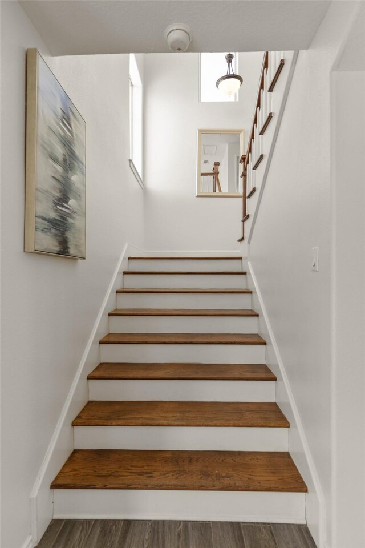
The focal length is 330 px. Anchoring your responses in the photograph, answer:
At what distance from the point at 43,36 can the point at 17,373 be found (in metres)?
1.38

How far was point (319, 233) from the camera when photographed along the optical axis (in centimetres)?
133

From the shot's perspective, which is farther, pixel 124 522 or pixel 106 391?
pixel 106 391

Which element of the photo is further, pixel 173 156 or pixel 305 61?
pixel 173 156

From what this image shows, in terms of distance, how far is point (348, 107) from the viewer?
3.87 feet

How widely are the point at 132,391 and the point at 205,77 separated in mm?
4321

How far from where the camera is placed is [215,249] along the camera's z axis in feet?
14.9

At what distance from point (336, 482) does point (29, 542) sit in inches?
47.2

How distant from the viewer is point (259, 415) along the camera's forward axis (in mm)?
1746

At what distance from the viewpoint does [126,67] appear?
3299 millimetres

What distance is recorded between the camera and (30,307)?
1308 millimetres

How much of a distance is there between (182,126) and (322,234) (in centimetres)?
374

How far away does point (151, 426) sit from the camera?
5.44 feet

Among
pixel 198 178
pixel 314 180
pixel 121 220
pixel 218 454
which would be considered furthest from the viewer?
pixel 198 178

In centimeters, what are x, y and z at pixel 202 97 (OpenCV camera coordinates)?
(28, -241, 450)

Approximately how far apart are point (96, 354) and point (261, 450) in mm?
1120

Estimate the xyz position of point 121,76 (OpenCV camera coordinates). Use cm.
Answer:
(-57, -185, 307)

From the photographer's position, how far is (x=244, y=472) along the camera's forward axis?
1.51 m

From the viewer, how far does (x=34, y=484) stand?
4.37 ft

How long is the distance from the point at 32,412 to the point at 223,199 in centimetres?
376

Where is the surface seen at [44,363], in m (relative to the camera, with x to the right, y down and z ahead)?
(-0.60, 0.39, 1.43)

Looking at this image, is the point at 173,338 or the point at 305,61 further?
the point at 173,338

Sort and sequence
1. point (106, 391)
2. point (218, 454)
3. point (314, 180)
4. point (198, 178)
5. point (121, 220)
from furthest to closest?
1. point (198, 178)
2. point (121, 220)
3. point (106, 391)
4. point (218, 454)
5. point (314, 180)
